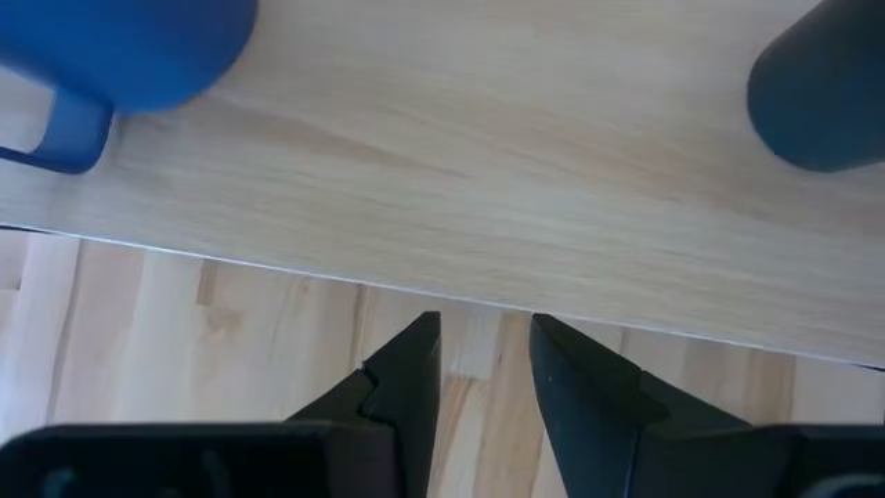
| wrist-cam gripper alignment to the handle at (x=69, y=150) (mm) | left 152, up 35 |
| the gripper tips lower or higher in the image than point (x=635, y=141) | lower |
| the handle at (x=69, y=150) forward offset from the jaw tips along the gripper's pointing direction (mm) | 73 |
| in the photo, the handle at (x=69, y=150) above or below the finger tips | above |
